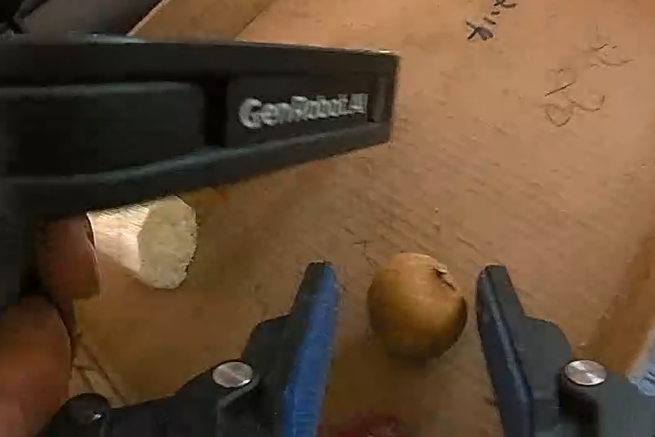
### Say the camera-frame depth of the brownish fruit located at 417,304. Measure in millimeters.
125

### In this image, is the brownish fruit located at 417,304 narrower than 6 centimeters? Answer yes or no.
Yes

